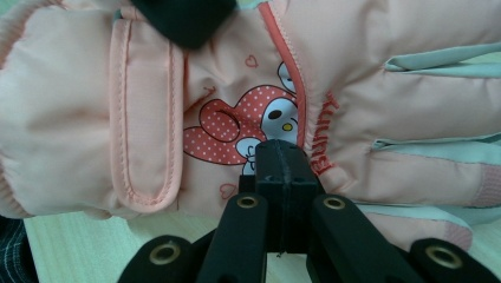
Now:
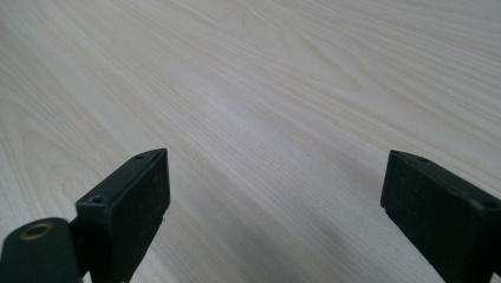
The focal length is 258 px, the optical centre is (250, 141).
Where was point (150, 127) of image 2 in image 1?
hidden
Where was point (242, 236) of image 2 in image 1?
out of view
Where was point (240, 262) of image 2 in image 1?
out of view
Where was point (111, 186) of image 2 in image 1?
on the gripper
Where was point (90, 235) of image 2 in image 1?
on the gripper
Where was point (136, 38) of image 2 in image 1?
hidden
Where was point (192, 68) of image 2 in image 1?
hidden
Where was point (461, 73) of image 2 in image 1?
out of view
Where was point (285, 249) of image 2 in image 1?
out of view
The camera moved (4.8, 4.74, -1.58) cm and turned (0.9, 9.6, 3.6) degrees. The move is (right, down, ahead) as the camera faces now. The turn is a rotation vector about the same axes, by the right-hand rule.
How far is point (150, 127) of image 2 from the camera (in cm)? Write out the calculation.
Same point in image 1: hidden, so can't triangulate
Depth: about 16.4 cm
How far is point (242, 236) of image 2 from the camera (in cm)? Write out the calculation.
Same point in image 1: out of view, so can't triangulate
Depth: about 12.8 cm
